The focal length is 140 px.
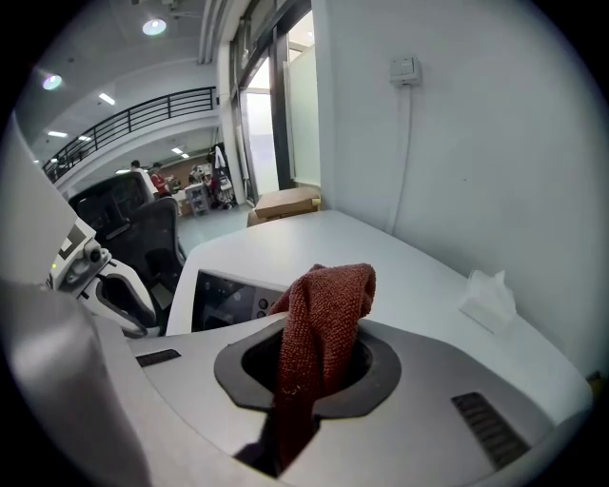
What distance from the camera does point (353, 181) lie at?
0.513 metres

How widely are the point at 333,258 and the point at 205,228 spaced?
116.88 inches

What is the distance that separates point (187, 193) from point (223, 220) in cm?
135.8

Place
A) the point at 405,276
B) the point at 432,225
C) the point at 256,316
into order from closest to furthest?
the point at 256,316 < the point at 405,276 < the point at 432,225

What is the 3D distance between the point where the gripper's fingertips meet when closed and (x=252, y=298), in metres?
0.050

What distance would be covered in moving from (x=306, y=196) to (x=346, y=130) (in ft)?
1.045

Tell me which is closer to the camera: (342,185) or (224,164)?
(342,185)

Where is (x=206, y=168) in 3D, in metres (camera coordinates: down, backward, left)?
(-1.953, -3.135, 2.773)

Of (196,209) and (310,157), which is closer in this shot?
(310,157)

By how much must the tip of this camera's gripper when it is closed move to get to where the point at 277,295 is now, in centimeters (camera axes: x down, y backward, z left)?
(-0.5, -1.4, 2.1)

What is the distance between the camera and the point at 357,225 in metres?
0.494

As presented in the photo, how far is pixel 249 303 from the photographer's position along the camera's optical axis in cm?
12.4

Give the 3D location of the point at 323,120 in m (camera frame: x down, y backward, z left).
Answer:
(-0.499, -0.487, -0.057)

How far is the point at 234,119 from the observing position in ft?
8.355

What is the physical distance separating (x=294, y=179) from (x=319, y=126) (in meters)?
1.030

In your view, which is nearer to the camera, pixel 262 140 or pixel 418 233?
pixel 418 233

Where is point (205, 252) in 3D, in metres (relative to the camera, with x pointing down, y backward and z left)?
(0.035, -0.389, 0.323)

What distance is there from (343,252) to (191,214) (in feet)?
14.151

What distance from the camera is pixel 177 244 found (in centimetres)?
58.0

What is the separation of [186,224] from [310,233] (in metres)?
3.605

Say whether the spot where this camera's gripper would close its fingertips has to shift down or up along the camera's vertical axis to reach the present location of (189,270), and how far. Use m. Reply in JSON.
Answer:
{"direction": "down", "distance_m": 0.026}

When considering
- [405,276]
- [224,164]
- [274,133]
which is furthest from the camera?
[224,164]

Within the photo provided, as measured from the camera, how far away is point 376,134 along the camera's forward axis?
14.44 inches

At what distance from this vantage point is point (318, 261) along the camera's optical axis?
339 millimetres

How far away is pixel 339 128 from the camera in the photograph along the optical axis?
46.0 cm

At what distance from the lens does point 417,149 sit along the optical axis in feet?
0.956

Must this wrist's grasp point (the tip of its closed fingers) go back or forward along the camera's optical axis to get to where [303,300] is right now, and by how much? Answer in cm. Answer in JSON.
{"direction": "back", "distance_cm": 2.9}
